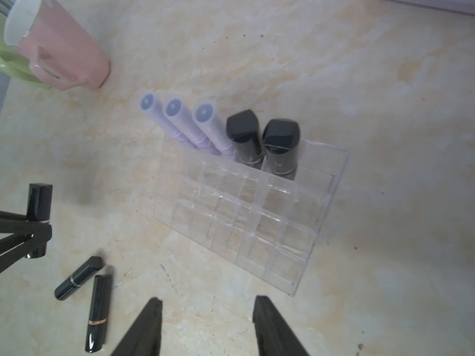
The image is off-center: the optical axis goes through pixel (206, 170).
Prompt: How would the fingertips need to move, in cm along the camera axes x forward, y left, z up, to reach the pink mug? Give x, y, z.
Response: (17.2, 18.9, 21.9)

